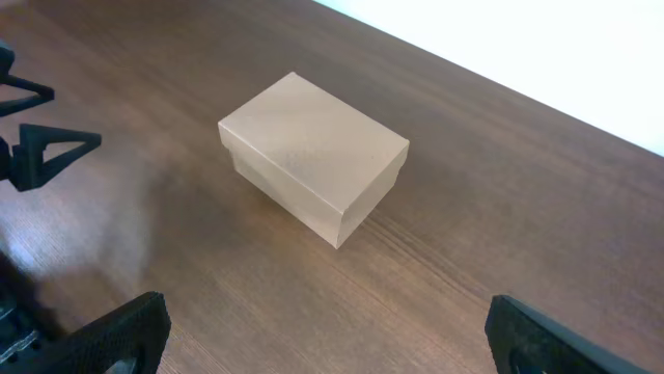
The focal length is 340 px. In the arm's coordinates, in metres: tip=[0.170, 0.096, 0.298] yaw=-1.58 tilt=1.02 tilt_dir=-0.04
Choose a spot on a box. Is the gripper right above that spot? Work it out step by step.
Box: pixel (322, 157)
Spot straight below the gripper: below the image
Gap right in the image ~ 0.000 m
Gap up in the image ~ 0.222 m
Image right, in the arm's axes = (cos(yaw), sin(yaw)) = (cos(-1.58), sin(-1.58)) = (-0.009, -1.000)
Image up, in the arm's axes = (-sin(yaw), cos(yaw)) = (1.000, -0.009)
Move = gap right * image right + gap up * image up = 0.000 * (-0.009, -1.000) + 0.222 * (1.000, -0.009) = (0.222, -0.002) m
Target = tip + move = (0.170, 0.096) + (0.222, -0.002) = (0.392, 0.094) m
Length of the move = sqrt(0.222**2 + (-0.002)**2) = 0.222 m
Lined up (within 0.02 m)? 0.222 >= 0.02, so no
